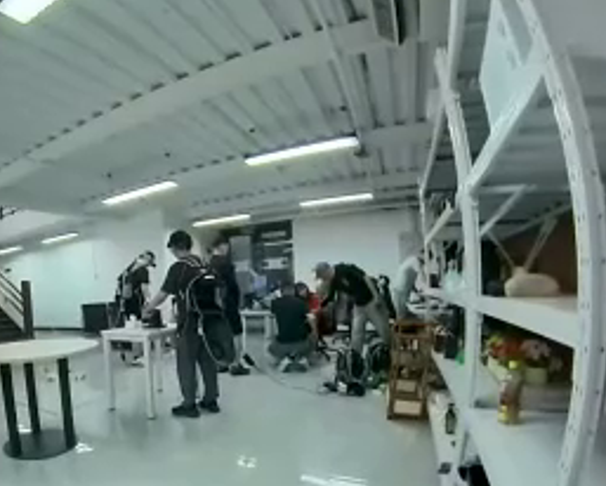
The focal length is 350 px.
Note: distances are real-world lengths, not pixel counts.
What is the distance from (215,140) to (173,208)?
1350 millimetres

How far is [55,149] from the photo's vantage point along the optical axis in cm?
317.6

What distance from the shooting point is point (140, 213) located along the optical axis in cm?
454.0

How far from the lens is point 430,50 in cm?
306.0

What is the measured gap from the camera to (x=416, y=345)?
127.11 inches

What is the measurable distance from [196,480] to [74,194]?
4050 mm

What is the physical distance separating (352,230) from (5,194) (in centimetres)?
491.9

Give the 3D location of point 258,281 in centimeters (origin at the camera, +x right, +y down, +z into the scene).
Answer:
(-64.1, 56.7, 534.6)

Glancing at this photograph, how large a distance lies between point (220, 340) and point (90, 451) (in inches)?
53.63

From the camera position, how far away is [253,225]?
5383mm

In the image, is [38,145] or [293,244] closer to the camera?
[38,145]

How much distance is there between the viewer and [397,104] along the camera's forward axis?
13.177 ft

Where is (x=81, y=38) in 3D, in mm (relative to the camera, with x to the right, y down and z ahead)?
(-1350, -1491, 2046)

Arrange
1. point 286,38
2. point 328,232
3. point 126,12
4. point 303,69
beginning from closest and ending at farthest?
1. point 126,12
2. point 286,38
3. point 303,69
4. point 328,232

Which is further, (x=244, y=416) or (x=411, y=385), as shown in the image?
(x=411, y=385)

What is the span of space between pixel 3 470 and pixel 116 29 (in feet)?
9.831

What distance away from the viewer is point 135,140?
3740 millimetres

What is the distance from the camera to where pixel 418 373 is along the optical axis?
330.9 cm

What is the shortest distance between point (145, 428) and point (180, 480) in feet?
2.858

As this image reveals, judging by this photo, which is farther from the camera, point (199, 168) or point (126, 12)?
point (199, 168)

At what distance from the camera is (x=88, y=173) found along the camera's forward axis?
420.5 cm

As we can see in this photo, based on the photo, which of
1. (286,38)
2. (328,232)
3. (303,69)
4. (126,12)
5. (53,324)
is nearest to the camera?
(126,12)

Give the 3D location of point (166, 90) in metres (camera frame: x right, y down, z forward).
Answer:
(-1.053, -1.331, 2.861)
